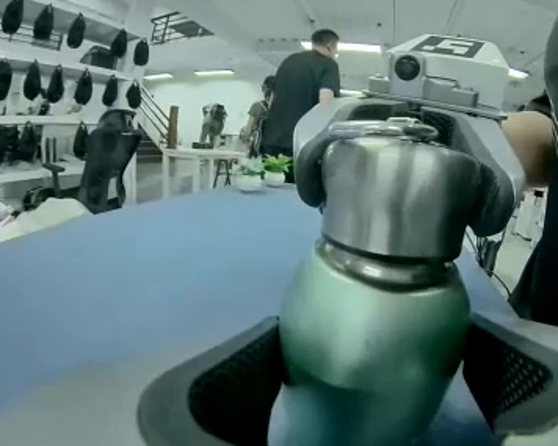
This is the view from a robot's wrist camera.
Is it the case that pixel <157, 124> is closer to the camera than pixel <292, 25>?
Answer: no
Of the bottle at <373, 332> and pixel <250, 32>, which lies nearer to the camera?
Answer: bottle at <373, 332>
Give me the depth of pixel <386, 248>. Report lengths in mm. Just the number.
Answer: 71
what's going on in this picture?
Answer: a gripper is around a shiny green and silver bottle over a blue table, with another gripper-like device behind it and people, potted plants and an office chair in the background.
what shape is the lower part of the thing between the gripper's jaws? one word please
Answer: round
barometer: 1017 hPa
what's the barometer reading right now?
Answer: it's reading 1017 hPa.
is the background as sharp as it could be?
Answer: no, the background looks a bit soft and blurry.
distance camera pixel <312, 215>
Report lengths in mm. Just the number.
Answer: 486
